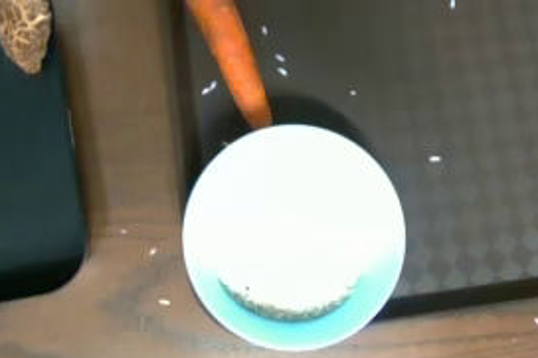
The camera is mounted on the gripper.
Measured across, the bowl at [293, 180] comes to 12.0 centimetres.
In camera coordinates, the bowl at [293, 180] has a depth of 37.5 centimetres.
